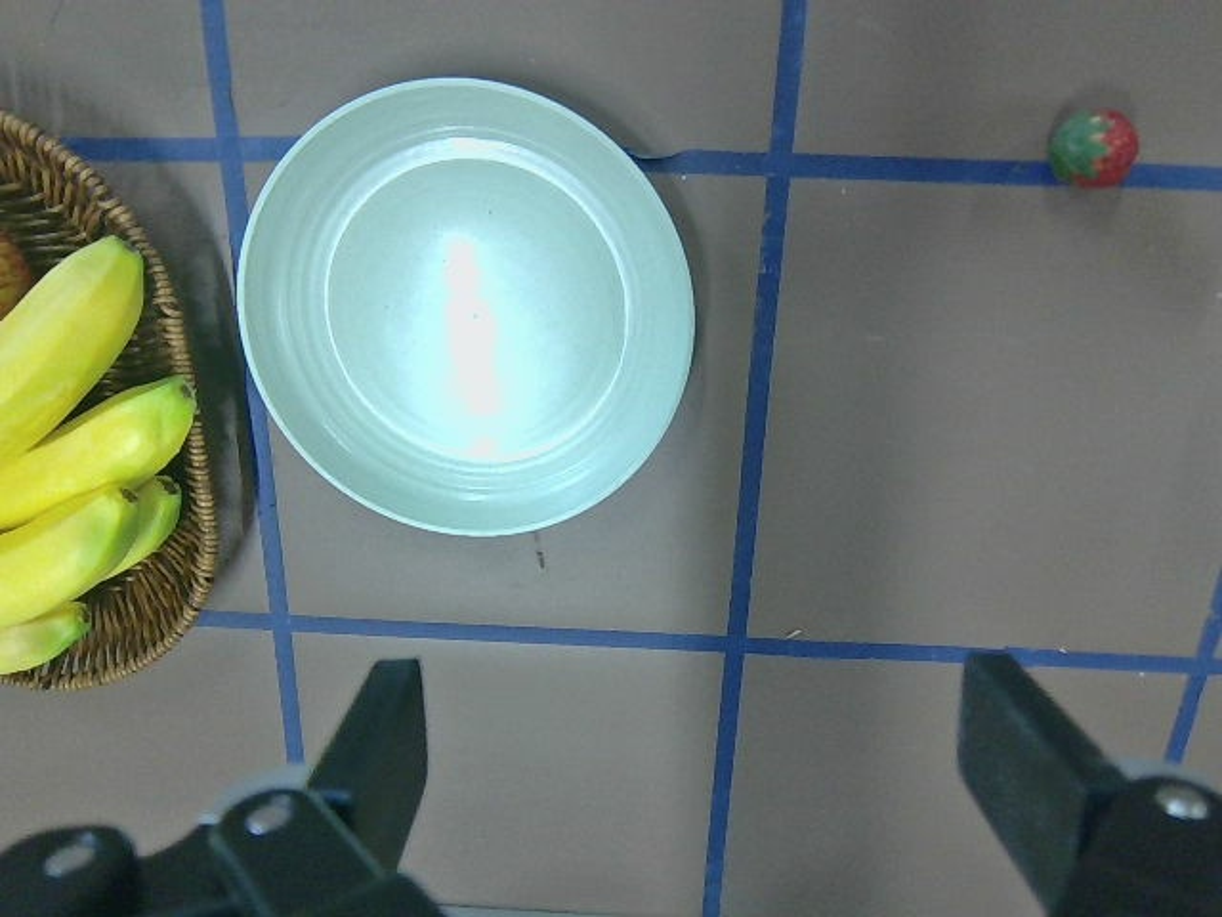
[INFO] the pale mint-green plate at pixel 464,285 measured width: 0.194m
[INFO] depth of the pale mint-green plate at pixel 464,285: 0.396m
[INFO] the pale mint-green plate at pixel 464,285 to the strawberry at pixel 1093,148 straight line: 0.262m
